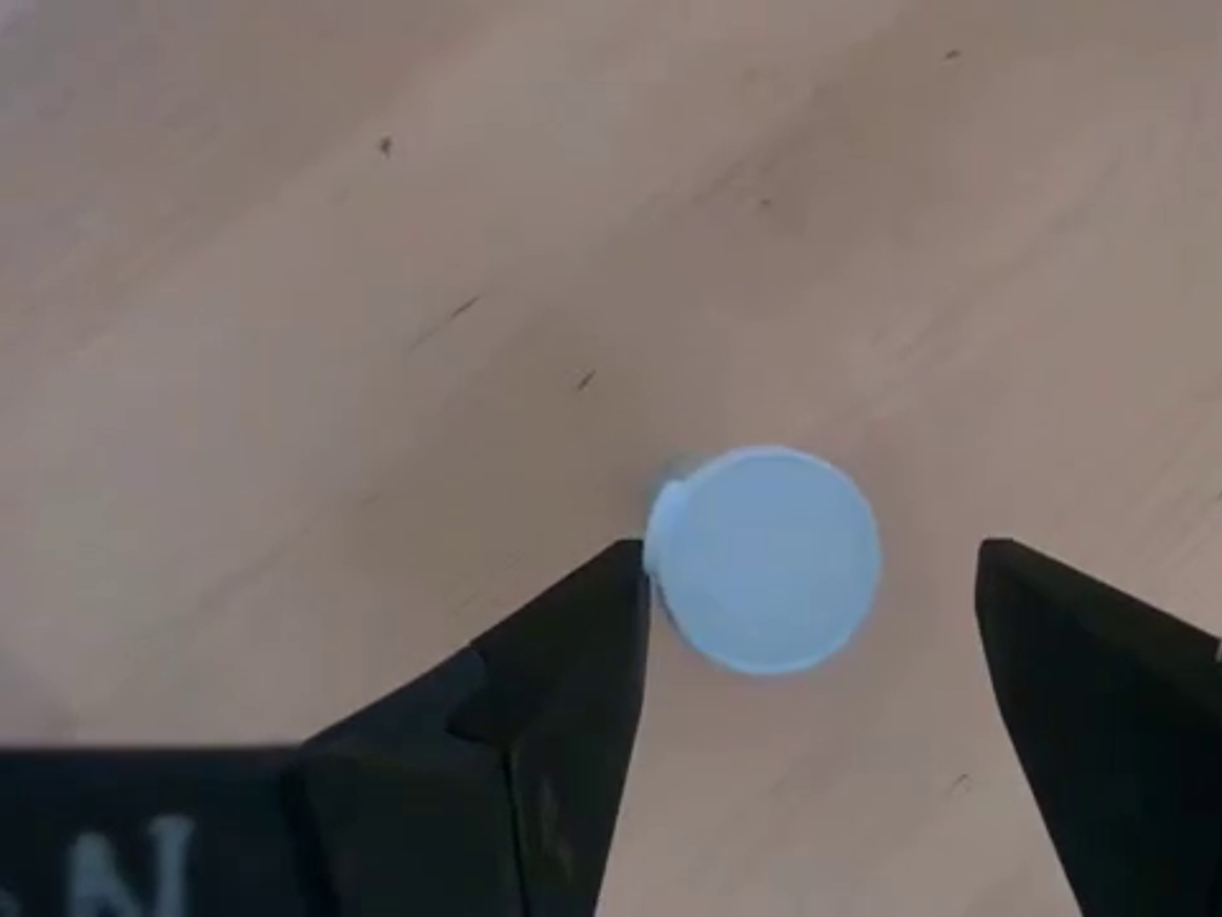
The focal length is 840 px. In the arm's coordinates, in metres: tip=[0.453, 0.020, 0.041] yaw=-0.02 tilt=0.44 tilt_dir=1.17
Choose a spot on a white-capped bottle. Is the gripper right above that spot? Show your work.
White-capped bottle: pixel (767, 559)
Where the gripper would land: (805, 597)
Gap right in the image ≈ -0.008 m
Gap up in the image ≈ 0.006 m
Image right, in the arm's axes = (cos(yaw), sin(yaw)) = (cos(-0.02), sin(-0.02)) = (1.000, -0.020)
Image up, in the arm's axes = (-sin(yaw), cos(yaw)) = (0.020, 1.000)
Move = gap right × image right + gap up × image up = -0.008 × (1.000, -0.020) + 0.006 × (0.020, 1.000) = (-0.008, 0.006) m
Goal = tip + move = (0.453, 0.020) + (-0.008, 0.006) = (0.445, 0.026) m
Distance to move = √((-0.008)² + 0.006²) = 0.010 m
Lined up (within 0.02 m)? 0.010 < 0.02, so yes
